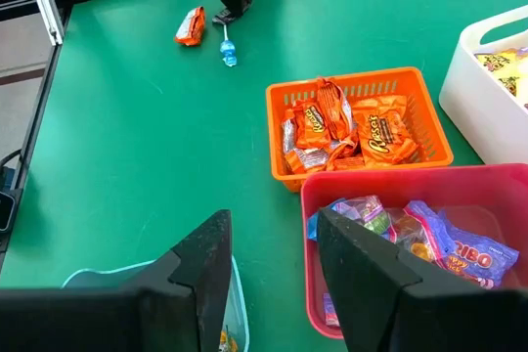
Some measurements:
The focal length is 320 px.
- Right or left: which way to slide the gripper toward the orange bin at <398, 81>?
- Right
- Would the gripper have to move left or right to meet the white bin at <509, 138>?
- Right
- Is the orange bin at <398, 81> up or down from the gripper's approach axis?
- Up
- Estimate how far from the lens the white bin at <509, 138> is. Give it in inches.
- 10.7 inches
